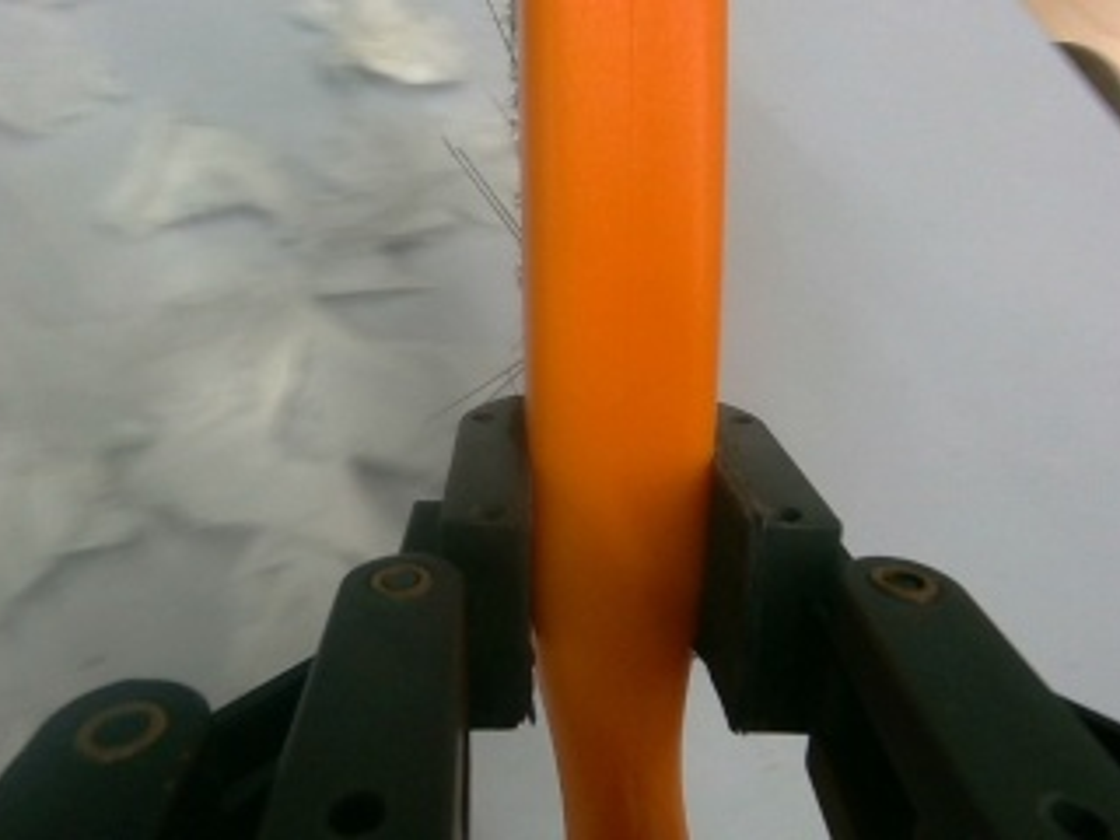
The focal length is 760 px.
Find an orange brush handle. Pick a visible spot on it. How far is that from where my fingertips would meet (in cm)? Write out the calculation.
Where the fingertips would meet: at (598, 463), depth ≈ 11.2 cm
Orange brush handle: at (624, 57), depth ≈ 7.5 cm
Ahead = object depth - fingertip depth = 7.5 - 11.2 = -3.7 cm
Right of the fingertips ≈ 0.0 cm
Down from the fingertips ≈ -4.2 cm
Distance = √(ahead² + right² + down²) = √((-3.7)² + 0.0² + (-4.2)²) = 5.6 cm
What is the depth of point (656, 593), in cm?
8.9
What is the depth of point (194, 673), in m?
0.185
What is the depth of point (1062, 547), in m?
0.226
